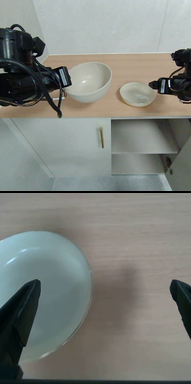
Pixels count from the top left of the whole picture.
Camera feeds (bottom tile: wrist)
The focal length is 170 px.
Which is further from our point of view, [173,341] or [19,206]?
[19,206]

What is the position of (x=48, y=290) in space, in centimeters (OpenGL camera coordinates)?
(-5.5, -0.2, -20.0)

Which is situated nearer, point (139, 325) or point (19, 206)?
point (139, 325)

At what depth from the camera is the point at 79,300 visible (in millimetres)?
192

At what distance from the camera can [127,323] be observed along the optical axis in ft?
0.590

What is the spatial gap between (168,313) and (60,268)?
5.19 inches

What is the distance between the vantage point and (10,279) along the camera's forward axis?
20.7 centimetres

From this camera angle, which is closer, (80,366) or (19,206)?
(80,366)

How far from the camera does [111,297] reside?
0.192 m

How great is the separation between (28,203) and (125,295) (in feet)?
0.680

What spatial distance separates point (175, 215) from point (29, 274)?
0.680ft

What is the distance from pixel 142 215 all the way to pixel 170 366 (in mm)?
191

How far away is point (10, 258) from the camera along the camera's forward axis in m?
0.215

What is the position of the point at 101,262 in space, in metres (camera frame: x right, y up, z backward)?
(0.007, 0.031, -0.211)

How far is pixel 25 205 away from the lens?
0.862ft

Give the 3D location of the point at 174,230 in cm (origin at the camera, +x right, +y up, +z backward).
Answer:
(10.3, 7.6, -22.5)

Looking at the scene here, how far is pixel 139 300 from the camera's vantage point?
0.619 ft

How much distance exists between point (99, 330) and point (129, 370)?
0.047 metres

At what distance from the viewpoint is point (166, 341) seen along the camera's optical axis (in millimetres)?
170

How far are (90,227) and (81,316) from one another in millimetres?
124

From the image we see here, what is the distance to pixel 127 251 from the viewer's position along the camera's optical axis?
21.6 cm
